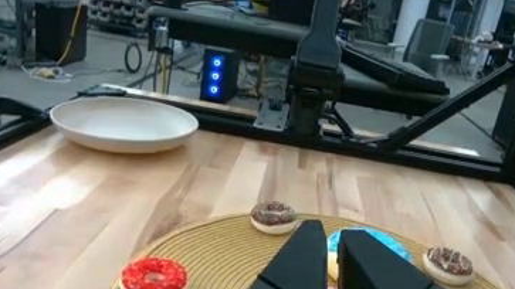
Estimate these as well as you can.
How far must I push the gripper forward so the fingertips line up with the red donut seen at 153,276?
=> Approximately 0.189 metres
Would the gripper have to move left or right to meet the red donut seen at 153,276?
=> Left
